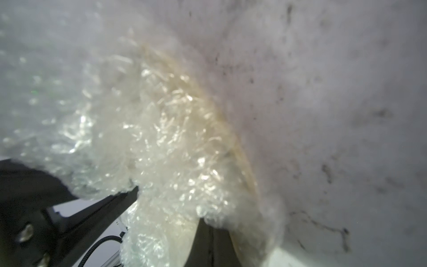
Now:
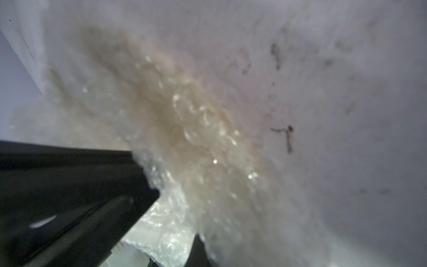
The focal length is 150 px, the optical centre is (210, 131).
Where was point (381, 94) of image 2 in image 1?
out of view
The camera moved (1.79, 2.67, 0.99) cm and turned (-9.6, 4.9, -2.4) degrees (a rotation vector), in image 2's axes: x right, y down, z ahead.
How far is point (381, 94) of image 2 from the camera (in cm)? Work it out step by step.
Match in image 1: out of view, so can't triangulate
Depth by eye ≈ 3.8 cm
